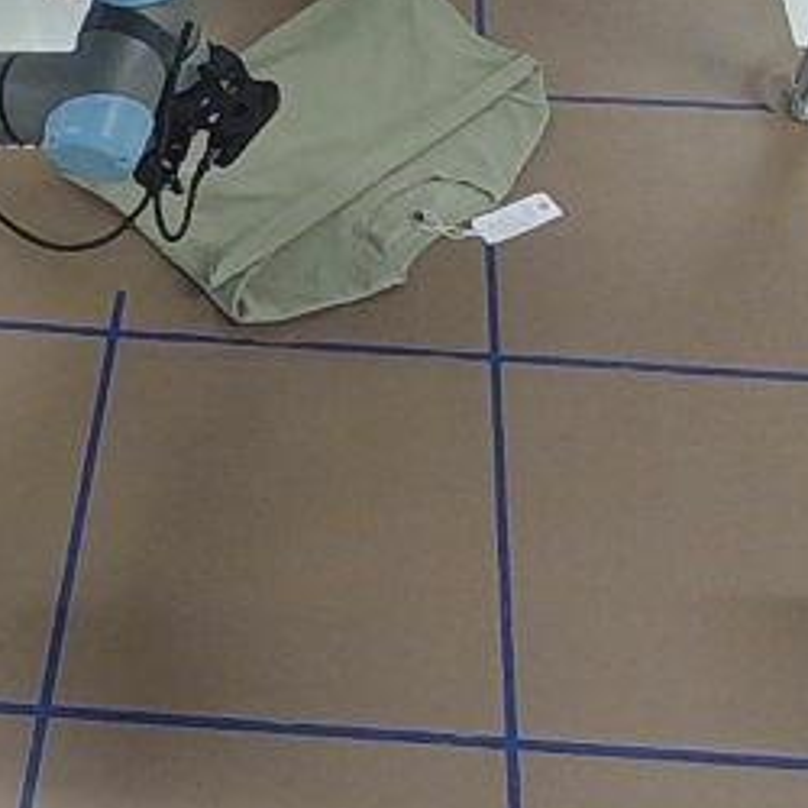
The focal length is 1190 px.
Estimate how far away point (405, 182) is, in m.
1.367
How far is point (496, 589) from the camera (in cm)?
108.5
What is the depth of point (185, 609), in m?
1.072
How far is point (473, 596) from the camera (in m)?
1.081
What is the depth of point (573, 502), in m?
1.132
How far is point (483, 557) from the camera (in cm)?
110.2
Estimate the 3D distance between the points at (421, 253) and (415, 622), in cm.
43.2
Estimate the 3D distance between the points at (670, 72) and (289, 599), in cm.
86.1
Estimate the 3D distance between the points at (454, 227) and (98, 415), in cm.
45.4
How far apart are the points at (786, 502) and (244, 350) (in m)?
0.548
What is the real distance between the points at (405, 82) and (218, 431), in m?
0.542
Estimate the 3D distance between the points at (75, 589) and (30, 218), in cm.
46.2
